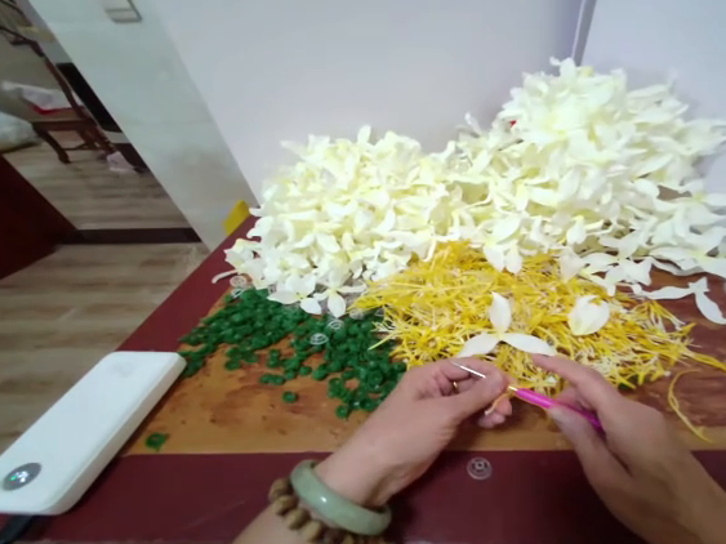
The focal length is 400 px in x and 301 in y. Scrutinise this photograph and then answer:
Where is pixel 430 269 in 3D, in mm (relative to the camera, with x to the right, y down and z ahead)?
(70, -4, 405)

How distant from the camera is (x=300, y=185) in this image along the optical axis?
0.491 metres

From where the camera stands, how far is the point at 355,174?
467 mm

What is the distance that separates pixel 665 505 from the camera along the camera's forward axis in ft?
0.570

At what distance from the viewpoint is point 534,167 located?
454mm

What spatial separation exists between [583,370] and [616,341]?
15.7 centimetres

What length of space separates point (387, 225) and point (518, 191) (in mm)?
160

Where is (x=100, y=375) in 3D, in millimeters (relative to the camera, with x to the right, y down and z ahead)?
(-216, 116, 411)

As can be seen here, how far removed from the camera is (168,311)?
52.4 centimetres

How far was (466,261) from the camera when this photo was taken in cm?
44.1

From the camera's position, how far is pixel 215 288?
544 millimetres

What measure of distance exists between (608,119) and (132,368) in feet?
1.770

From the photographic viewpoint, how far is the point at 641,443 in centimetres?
18.8

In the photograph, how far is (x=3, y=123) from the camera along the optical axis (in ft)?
14.332

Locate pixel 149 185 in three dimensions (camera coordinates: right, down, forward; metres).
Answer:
(-1.776, -1.009, 3.936)

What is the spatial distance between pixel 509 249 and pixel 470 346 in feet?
0.489

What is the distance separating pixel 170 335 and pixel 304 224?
0.209 m

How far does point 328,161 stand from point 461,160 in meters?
0.158
